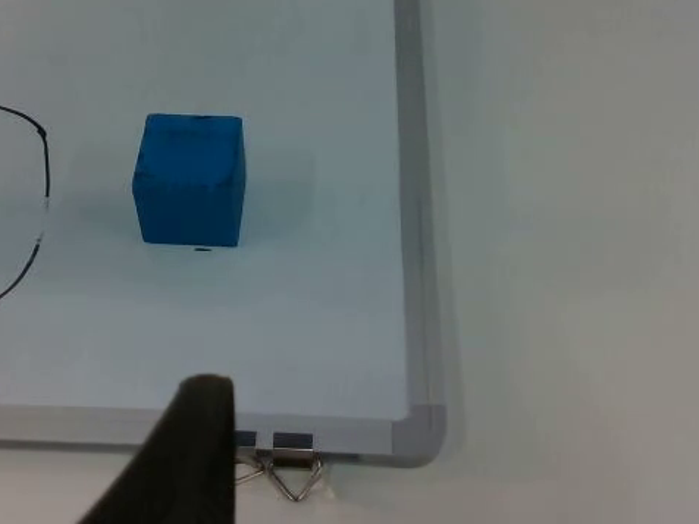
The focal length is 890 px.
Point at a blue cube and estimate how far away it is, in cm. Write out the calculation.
Location: (188, 187)
Opposite edges: (187, 244), (191, 116)
Size in pixels = sqrt((191 - 187)**2 + (244 - 116)**2) = 128 px
Real size ~ 6.8 cm
Depth = focal length * real size / size in pixels = 890 * 6.8 / 128 = 47.3 cm
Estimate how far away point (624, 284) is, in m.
0.46
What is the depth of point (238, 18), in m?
0.60
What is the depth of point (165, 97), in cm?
55.2
